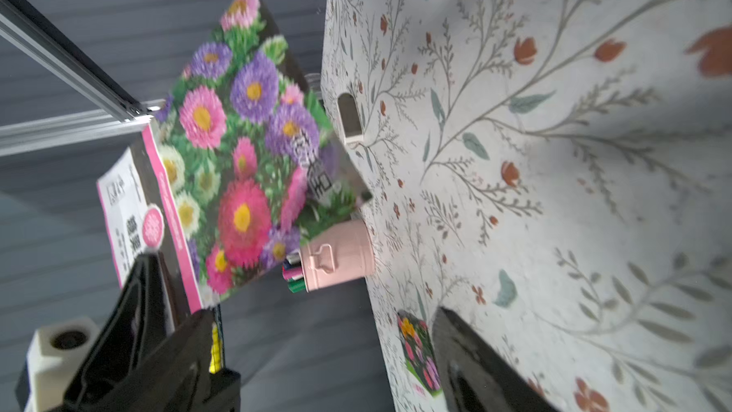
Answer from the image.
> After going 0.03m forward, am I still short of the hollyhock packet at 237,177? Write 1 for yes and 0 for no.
1
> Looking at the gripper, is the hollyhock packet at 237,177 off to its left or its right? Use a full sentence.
In this image, the hollyhock packet at 237,177 sits on the gripper's left.
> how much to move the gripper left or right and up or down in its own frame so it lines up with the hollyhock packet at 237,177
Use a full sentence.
In the gripper's own frame, pointing the fingers straight at the hollyhock packet at 237,177 calls for a shift of 0.046m to the left and 0.021m up.
